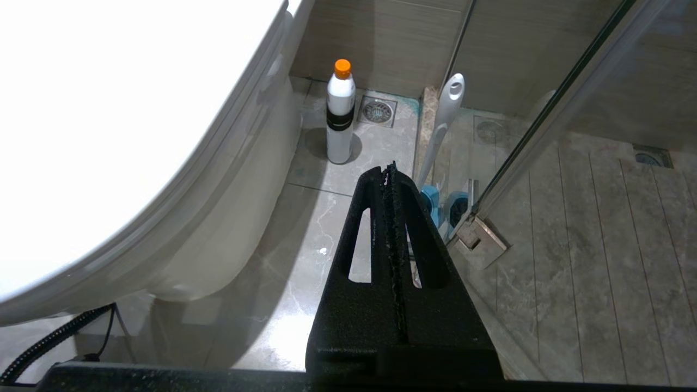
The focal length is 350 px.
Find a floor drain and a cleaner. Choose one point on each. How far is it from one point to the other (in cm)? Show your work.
Floor drain: at (378, 108), depth: about 95.8 cm
Cleaner: at (342, 86), depth: about 68.0 cm
Offset across the image: about 9.9 cm
Depth offset = 95.8 - 68.0 = 27.8 cm
Straight-line distance = sqrt(offset across the image^2 + depth offset^2) = sqrt(9.9^2 + 27.8^2) = 29.5 cm
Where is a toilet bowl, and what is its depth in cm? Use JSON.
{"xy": [100, 229], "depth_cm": 32.9}
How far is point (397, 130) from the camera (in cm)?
92.4
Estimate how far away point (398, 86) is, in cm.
94.7
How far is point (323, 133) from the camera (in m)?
0.912
